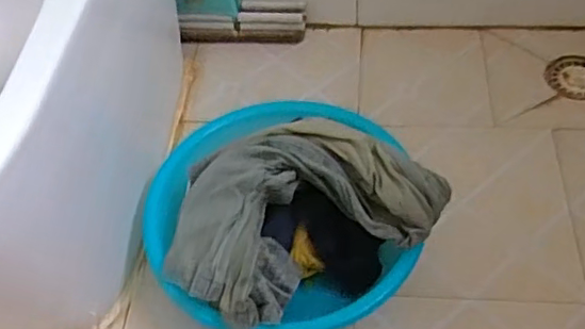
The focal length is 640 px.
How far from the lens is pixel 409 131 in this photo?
3.317 feet

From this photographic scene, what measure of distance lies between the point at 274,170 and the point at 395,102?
0.38 m

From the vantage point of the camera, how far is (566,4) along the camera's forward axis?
43.77 inches

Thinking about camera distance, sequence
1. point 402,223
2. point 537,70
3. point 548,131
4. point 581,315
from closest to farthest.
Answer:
point 402,223
point 581,315
point 548,131
point 537,70

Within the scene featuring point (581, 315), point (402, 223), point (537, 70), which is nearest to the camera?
point (402, 223)

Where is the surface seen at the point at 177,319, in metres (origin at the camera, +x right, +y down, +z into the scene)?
(-0.151, 0.205, 0.838)

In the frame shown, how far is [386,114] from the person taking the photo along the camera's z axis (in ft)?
3.46

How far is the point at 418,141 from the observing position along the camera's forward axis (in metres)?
0.99

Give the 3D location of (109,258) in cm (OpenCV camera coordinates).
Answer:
(-24.6, 12.6, 85.5)

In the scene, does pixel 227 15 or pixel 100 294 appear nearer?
pixel 100 294

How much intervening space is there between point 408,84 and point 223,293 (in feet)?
1.77

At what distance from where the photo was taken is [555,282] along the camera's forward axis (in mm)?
848

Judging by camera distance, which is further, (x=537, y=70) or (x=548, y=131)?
(x=537, y=70)

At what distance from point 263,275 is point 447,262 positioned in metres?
0.29

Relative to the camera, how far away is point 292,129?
0.76 m

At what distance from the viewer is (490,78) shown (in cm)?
111.7

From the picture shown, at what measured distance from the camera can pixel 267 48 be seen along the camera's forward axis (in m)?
1.18

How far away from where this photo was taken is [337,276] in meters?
0.84

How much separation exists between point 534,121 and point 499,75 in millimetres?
130

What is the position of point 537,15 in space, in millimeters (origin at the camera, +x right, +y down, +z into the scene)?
(433, -264, 1126)

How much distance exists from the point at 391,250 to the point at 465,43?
0.47 metres

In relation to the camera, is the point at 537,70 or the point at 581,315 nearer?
the point at 581,315

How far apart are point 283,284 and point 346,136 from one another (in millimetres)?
185
